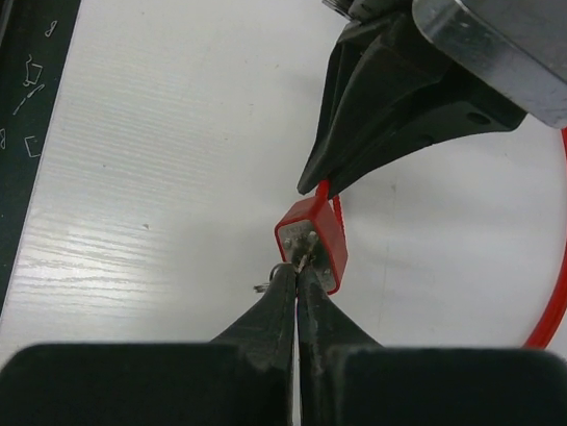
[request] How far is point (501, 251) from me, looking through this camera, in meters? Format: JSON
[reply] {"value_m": 0.331}
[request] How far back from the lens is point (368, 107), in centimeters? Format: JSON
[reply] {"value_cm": 15.7}
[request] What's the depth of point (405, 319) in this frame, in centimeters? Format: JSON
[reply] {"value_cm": 30.0}
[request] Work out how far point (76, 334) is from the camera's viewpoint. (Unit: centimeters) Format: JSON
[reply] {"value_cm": 24.3}
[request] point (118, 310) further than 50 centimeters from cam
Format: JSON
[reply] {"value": false}
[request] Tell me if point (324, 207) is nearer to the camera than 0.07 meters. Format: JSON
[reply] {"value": false}
